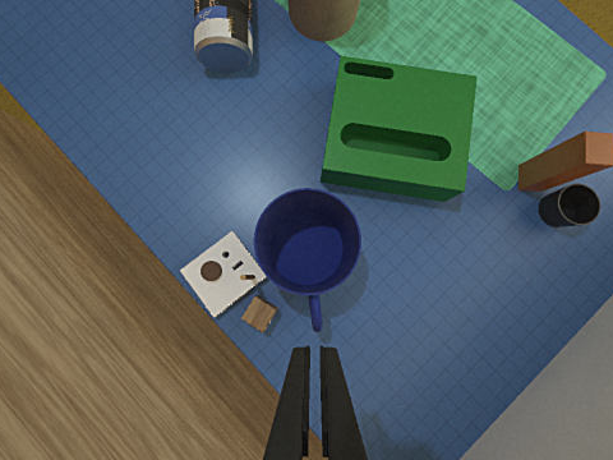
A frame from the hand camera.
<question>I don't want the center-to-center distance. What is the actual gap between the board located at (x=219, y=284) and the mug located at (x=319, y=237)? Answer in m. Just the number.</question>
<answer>0.009</answer>
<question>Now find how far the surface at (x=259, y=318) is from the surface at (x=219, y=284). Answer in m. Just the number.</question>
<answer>0.061</answer>
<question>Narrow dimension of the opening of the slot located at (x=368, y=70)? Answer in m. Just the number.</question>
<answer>0.014</answer>
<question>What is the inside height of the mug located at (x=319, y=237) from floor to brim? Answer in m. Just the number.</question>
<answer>0.089</answer>
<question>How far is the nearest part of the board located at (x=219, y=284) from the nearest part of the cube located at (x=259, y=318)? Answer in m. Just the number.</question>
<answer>0.010</answer>
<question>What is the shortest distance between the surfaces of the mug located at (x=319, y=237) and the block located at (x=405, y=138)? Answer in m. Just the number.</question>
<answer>0.032</answer>
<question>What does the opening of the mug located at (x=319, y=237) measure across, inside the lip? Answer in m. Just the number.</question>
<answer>0.096</answer>
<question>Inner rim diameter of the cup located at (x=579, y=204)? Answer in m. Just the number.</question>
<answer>0.043</answer>
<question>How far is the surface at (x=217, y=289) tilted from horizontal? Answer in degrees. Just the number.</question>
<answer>0</answer>
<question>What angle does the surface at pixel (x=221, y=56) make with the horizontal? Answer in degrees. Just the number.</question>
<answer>90</answer>
